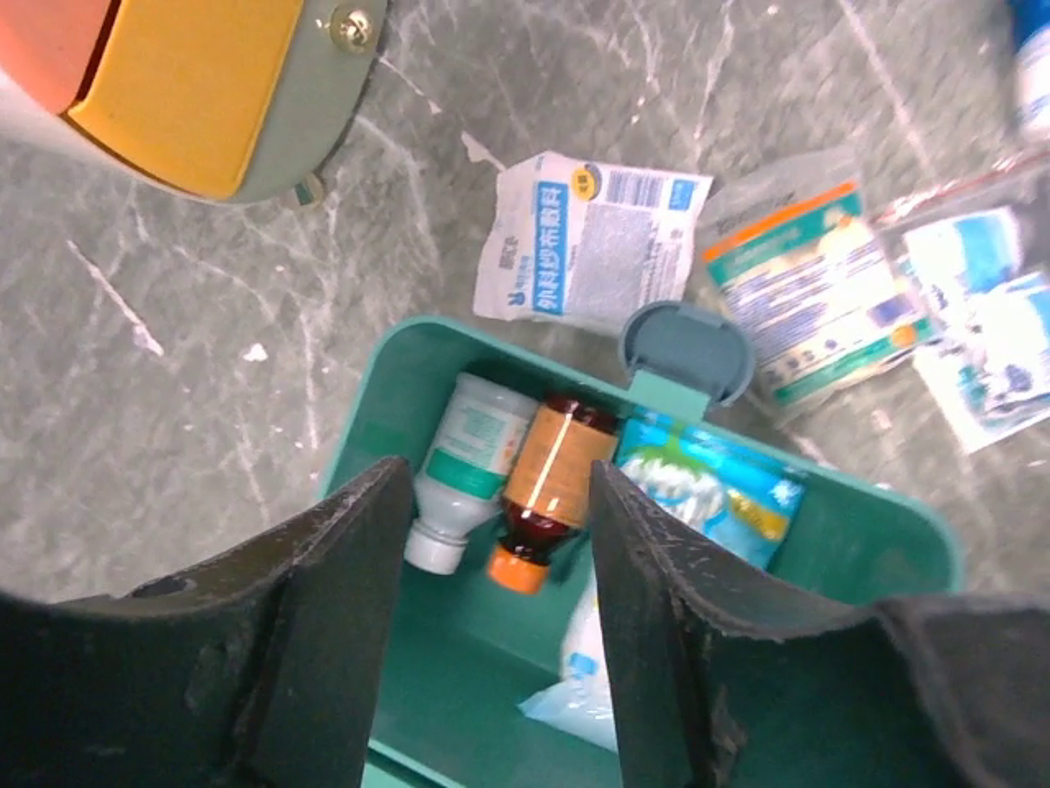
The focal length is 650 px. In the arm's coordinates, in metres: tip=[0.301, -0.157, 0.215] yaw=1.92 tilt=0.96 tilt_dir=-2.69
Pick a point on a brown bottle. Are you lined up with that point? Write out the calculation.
Brown bottle: pixel (575, 434)
Where the gripper would land if lowered vertically: (581, 466)
Error right in the image ≈ -0.004 m
Error up in the image ≈ 0.015 m
Image right, in the arm's axes = (cos(yaw), sin(yaw)) = (cos(1.92), sin(1.92)) = (-0.342, 0.940)
Image up, in the arm's axes = (-sin(yaw), cos(yaw)) = (-0.940, -0.342)
Move = error right × image right + error up × image up = -0.004 × (-0.342, 0.940) + 0.015 × (-0.940, -0.342) = (-0.013, -0.009) m
New position = tip + move = (0.301, -0.157) + (-0.013, -0.009) = (0.288, -0.166) m
Length of the move = √((-0.013)² + (-0.009)²) = 0.016 m
Lined up (within 0.02 m)? 0.016 < 0.02, so yes
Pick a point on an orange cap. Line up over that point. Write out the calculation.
Orange cap: pixel (519, 575)
Where the gripper would land if lowered vertically: (581, 466)
Error right in the image ≈ -0.031 m
Error up in the image ≈ -0.053 m
Image right, in the arm's axes = (cos(yaw), sin(yaw)) = (cos(1.92), sin(1.92)) = (-0.342, 0.940)
Image up, in the arm's axes = (-sin(yaw), cos(yaw)) = (-0.940, -0.342)
Move = error right × image right + error up × image up = -0.031 × (-0.342, 0.940) + (-0.053) × (-0.940, -0.342) = (0.060, -0.011) m
New position = tip + move = (0.301, -0.157) + (0.060, -0.011) = (0.361, -0.168) m
Length of the move = √(0.060² + (-0.011)²) = 0.061 m
Lined up before the move (within 0.02 m)? 0.061 ≥ 0.02, so no
